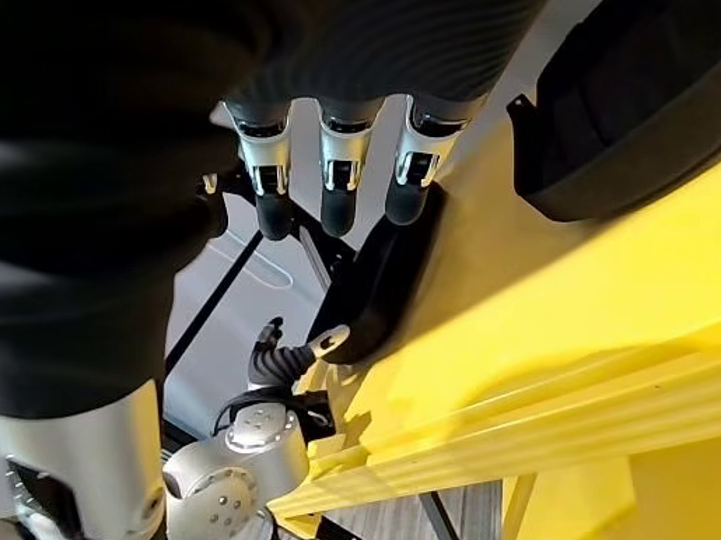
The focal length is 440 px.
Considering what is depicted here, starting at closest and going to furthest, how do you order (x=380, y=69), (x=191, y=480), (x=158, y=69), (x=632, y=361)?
(x=158, y=69), (x=380, y=69), (x=632, y=361), (x=191, y=480)

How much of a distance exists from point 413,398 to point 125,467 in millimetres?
282

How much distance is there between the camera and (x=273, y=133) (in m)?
0.156

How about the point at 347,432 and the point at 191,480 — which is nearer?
the point at 191,480

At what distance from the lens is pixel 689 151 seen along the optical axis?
0.249 meters

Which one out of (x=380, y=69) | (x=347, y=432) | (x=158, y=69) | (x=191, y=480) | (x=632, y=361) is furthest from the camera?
(x=347, y=432)

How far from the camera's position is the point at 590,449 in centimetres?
25.5

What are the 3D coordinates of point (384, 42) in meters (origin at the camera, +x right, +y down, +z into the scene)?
(0.004, -0.039, 0.081)

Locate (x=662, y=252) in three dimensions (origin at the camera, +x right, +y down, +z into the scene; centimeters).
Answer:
(15.5, -0.8, 24.5)

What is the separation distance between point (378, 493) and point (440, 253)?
256 mm

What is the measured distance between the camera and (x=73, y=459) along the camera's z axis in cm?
8.0

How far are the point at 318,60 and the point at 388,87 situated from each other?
0.69 inches

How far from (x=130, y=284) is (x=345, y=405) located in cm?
40.6

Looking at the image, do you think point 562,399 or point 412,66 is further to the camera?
point 562,399

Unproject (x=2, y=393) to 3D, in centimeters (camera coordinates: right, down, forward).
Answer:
(-5.6, 1.9, 6.3)

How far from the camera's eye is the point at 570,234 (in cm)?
32.1

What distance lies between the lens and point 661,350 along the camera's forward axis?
21.3cm

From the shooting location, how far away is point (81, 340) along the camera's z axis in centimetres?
6.1

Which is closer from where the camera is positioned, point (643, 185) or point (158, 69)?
point (158, 69)

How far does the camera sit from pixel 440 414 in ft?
1.008

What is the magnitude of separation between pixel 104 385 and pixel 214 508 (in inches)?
10.64

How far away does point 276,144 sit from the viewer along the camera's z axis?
6.40 inches
